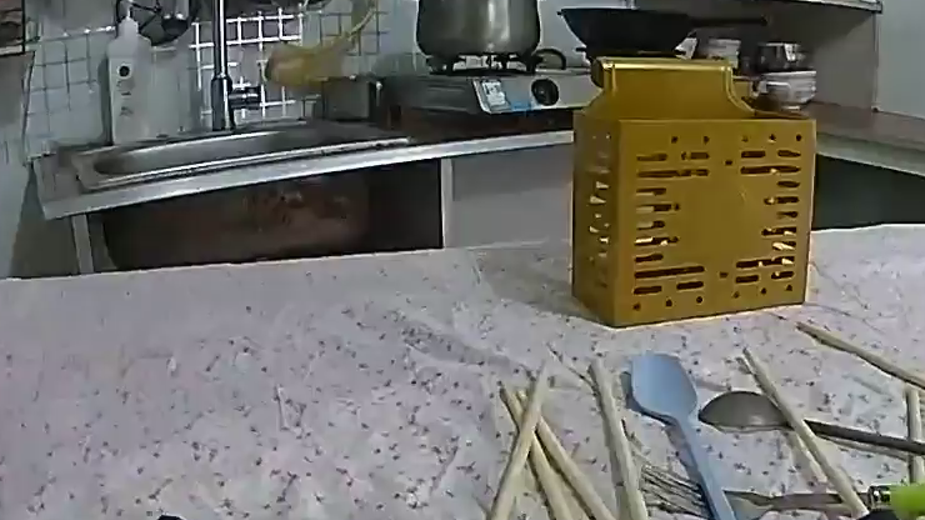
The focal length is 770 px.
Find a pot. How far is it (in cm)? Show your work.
Pixel: (475, 10)
Endpoints: (417, 11), (536, 7)
Span in pixels = √((536 − 417)² + (11 − 7)²) = 119 px
Real span ≈ 23.2 cm
Depth = focal length × real span / span in pixels = 770 × 23.2 / 119 = 150.1 cm
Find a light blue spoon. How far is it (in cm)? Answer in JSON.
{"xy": [663, 388], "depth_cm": 39.1}
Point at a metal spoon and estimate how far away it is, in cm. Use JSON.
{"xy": [740, 410], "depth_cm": 36.9}
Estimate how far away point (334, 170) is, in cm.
109.0
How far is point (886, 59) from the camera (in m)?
2.000
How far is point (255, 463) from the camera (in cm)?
32.3
